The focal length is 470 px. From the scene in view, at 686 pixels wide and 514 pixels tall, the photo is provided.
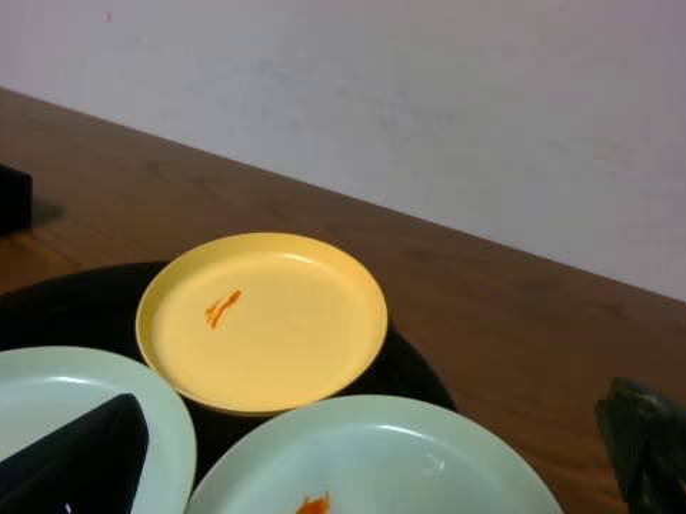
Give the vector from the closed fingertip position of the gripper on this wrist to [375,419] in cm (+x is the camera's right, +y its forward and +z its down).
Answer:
(1.7, 18.9, 6.5)

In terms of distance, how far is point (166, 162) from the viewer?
68.0 centimetres

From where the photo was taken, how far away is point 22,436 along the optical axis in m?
0.265

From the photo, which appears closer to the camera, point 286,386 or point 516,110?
point 286,386

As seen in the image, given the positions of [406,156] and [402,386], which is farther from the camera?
[406,156]

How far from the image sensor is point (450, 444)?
27.4 cm

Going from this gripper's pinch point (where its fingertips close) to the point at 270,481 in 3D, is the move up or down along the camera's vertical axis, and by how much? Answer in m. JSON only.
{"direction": "down", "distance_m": 0.086}

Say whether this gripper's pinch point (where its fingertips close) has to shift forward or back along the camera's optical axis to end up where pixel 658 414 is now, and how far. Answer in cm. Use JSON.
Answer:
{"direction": "back", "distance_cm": 1.9}

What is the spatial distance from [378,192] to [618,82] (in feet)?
0.991

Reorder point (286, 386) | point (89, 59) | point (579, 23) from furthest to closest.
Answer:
1. point (89, 59)
2. point (579, 23)
3. point (286, 386)

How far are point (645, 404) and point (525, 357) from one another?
340 mm

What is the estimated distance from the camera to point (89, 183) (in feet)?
1.910

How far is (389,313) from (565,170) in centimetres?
27.5

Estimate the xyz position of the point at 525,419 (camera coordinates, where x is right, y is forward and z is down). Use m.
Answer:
(0.134, 0.335, 0.119)

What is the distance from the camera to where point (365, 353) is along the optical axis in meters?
0.336

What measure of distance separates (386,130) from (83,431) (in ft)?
1.805

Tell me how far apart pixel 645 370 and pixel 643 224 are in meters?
0.187

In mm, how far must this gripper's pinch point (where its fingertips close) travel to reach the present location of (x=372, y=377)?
254

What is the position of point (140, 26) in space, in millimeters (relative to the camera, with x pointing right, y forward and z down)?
(-290, 672, -332)

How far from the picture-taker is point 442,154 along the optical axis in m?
0.569

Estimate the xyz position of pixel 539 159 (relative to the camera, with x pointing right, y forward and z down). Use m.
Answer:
(0.227, 0.524, -0.113)

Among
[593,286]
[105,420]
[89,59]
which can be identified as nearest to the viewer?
[105,420]

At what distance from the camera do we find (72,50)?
74.5 cm

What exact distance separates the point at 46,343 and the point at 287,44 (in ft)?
1.459

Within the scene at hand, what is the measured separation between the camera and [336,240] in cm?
53.8

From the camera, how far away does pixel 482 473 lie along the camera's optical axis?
26.1cm

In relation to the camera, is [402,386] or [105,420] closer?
[105,420]
